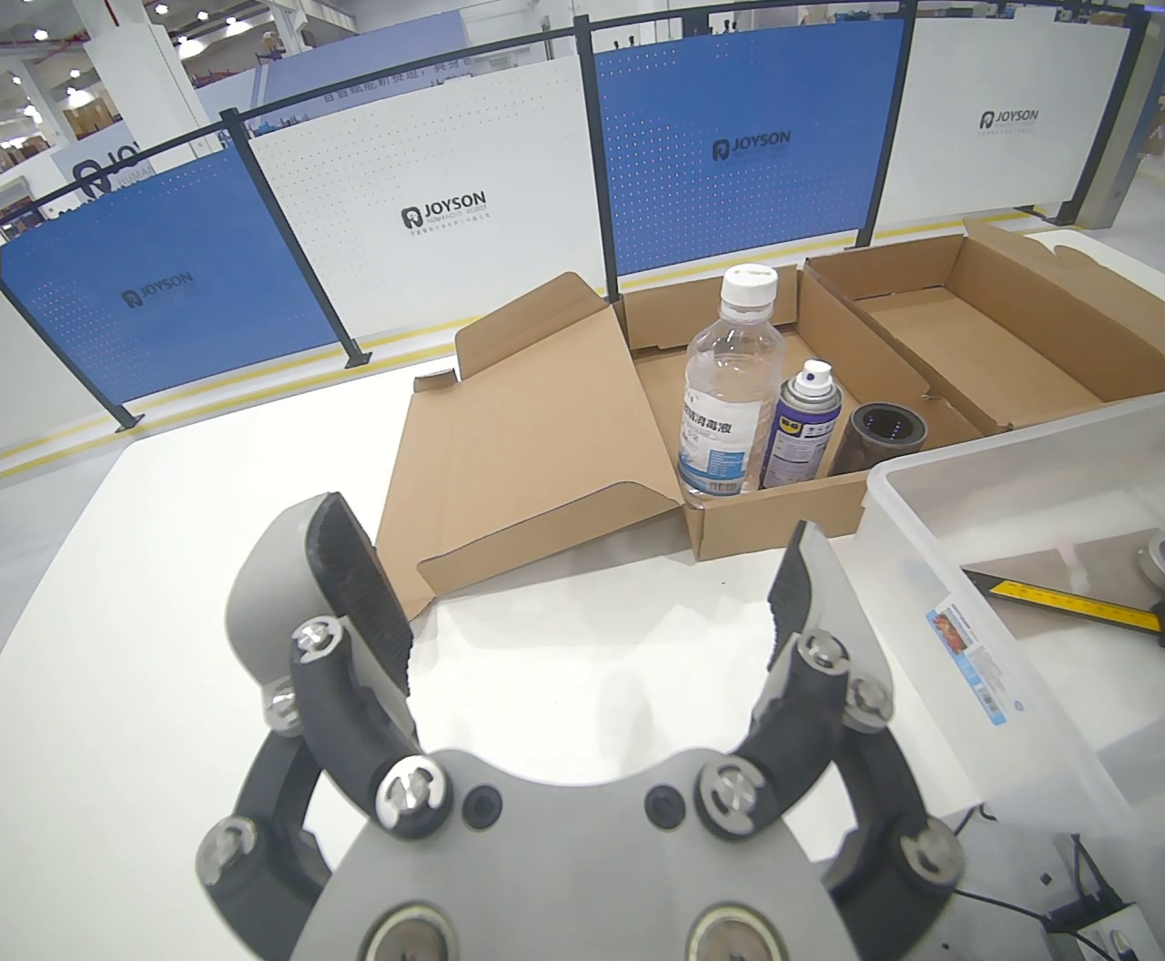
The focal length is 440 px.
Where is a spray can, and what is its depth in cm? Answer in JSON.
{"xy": [811, 399], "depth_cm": 29.4}
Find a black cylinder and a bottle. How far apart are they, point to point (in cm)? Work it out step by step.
Black cylinder: at (879, 431), depth ≈ 31.7 cm
Bottle: at (738, 355), depth ≈ 26.7 cm
Gap across the image ≈ 13.1 cm
Depth gap = 31.7 − 26.7 = 5.0 cm
Total distance = √(gap across the image² + depth gap²) = √(13.1² + 5.0²) = 14.0 cm
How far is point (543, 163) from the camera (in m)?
1.950
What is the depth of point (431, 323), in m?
2.416
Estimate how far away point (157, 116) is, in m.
2.033
